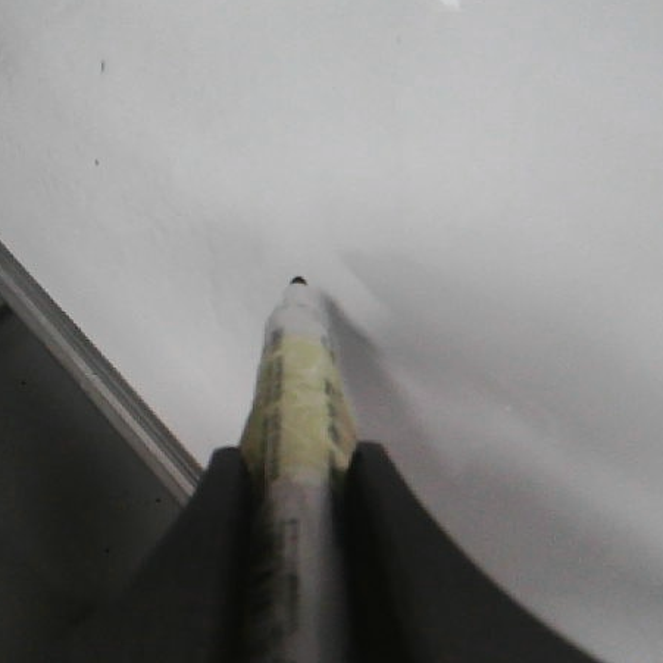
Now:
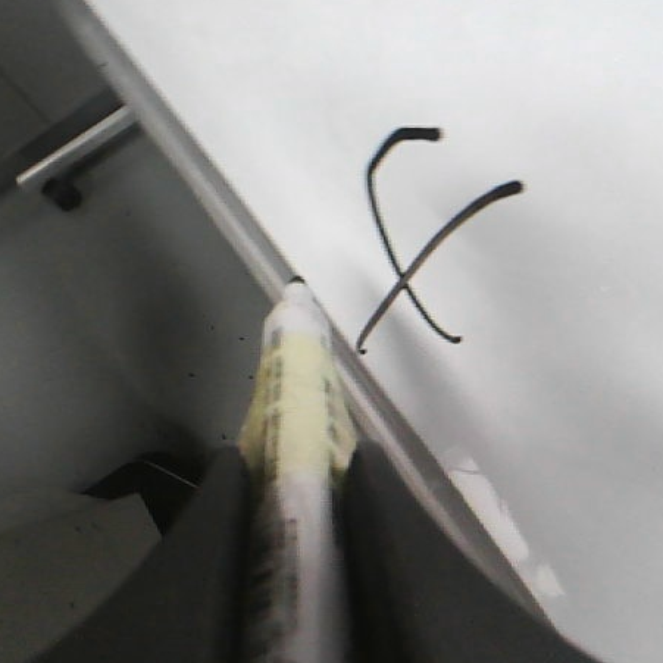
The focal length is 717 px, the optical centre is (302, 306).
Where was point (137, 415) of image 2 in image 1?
[48, 605]
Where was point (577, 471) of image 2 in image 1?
hidden
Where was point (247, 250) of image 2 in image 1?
[152, 442]
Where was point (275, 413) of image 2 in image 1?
moved
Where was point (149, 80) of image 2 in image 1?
[30, 274]
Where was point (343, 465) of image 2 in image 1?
on the gripper
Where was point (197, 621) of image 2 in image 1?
on the gripper
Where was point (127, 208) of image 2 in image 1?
[21, 377]
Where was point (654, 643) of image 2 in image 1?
out of view
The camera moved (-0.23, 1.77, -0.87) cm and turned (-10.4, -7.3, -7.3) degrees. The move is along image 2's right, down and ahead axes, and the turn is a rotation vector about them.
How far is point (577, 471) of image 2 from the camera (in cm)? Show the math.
Same point in image 1: hidden, so can't triangulate
Estimated depth ≈ 20.2 cm
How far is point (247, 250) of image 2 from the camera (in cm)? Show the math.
Same point in image 1: (152, 442)
Lens distortion: small
With the camera's turn undone = (152, 442) rotated by (10.4, 7.3, 7.3) degrees = (240, 295)
Shift in y = 295 − 250 = 45 px
Pixels from centre = 295 − 306 = -11 px
Depth = (focal length × move down − pixels from centre × move ahead) / shift = (717 × 1.77 − (-11) × (-0.87)) / 45 = (1269.09 − 9.57) / 45 = 1259.52 / 45 = 28.0 cm
